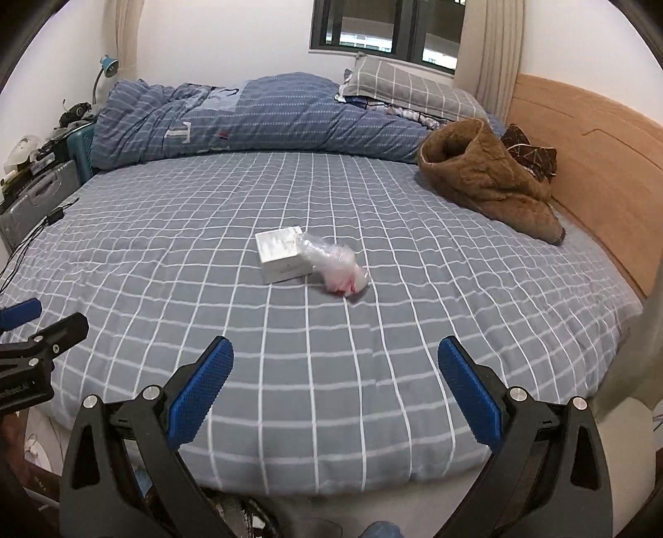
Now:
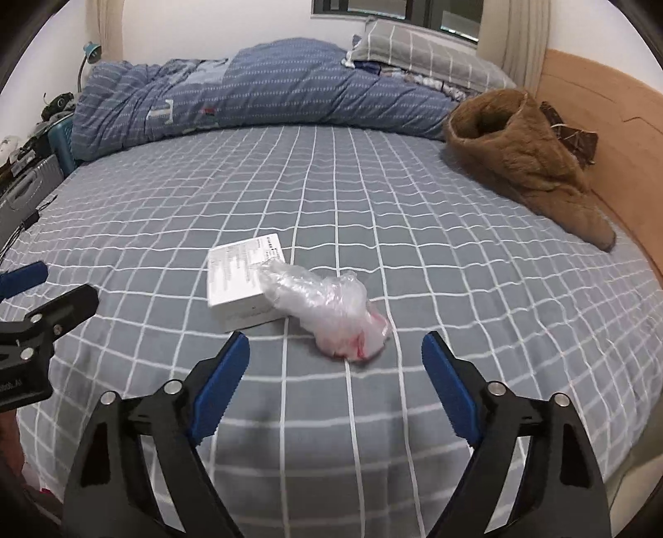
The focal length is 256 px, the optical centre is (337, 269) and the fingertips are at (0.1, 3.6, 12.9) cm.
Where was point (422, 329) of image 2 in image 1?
[391, 284]
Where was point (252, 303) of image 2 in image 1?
[288, 262]
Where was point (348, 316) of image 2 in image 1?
[346, 263]
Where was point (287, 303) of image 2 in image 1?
[312, 257]
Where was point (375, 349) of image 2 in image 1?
[361, 287]
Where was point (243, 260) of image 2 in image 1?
[280, 239]
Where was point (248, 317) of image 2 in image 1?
[284, 272]
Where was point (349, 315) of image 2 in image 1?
[346, 262]
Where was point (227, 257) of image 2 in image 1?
[269, 237]
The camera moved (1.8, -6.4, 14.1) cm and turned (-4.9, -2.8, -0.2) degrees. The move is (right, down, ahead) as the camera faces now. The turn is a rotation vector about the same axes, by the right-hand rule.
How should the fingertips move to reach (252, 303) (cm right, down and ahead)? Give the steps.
Match in image 1: (288, 262)
Lens distortion: small
Corrected for the turn = (288, 262) rotated by (4.9, 2.8, 0.2) degrees = (301, 240)
Shift in y = 240 - 303 = -63 px
Pixels from centre = 240 - 269 = -29 px
Depth = (focal length * move down - pixels from centre * move ahead) / shift = (256 * (-6.4) - (-29) * 14.1) / (-63) = (-1638.4 - (-408.9)) / (-63) = -1229.5 / (-63) = 19.5 cm
Right of the camera ~ -6.7 cm
Down from the camera ~ 2.7 cm
From the fingertips = (right, down, depth) - fingertips = (-6.7, 2.7, 19.5) - (0.1, 3.6, 12.9) = (-6.8, -0.9, 6.6) cm
Between the fingers? no
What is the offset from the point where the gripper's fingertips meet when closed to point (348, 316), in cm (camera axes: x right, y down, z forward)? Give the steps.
Match in image 1: (346, 263)
Lens distortion: small
Corrected for the turn = (346, 263) rotated by (4.9, 2.8, 0.2) degrees = (359, 241)
Shift in y = 241 - 316 = -75 px
Pixels from centre = 241 - 269 = -28 px
Depth = (focal length * move down - pixels from centre * move ahead) / shift = (256 * (-6.4) - (-28) * 14.1) / (-75) = (-1638.4 - (-394.8)) / (-75) = -1243.6 / (-75) = 16.6 cm
Right of the camera = (x - centre x) * depth / focal length = (348 - 337) * 16.6 / 256 = 0.7 cm
Down from the camera = (y - centre y) * depth / focal length = (316 - 269) * 16.6 / 256 = 3.0 cm
From the fingertips = (right, down, depth) - fingertips = (0.7, 3.0, 16.6) - (0.1, 3.6, 12.9) = (0.6, -0.6, 3.7) cm
Between the fingers? no
